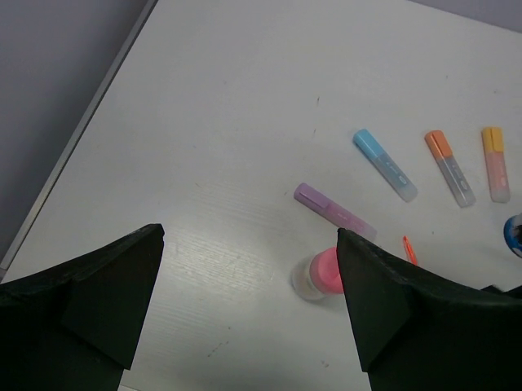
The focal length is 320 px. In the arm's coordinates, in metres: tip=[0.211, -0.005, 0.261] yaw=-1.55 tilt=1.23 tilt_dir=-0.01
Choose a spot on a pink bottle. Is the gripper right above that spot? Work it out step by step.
Pink bottle: at (316, 277)
Spot straight below the gripper: (236, 282)
Gap right in the image: about 0.068 m
Gap up in the image: about -0.003 m
Image right, in the arm's axes = (cos(yaw), sin(yaw)) = (cos(-1.55), sin(-1.55)) = (0.021, -1.000)
Image up, in the arm's axes = (-sin(yaw), cos(yaw)) = (1.000, 0.021)
Move = gap right * image right + gap up * image up = 0.068 * (0.021, -1.000) + (-0.003) * (1.000, 0.021) = (-0.002, -0.068) m
Target = tip + move = (0.211, -0.005) + (-0.002, -0.068) = (0.209, -0.073) m
Distance to move = sqrt((-0.002)^2 + (-0.068)^2) = 0.068 m
Lined up (within 0.02 m)? 0.068 >= 0.02, so no
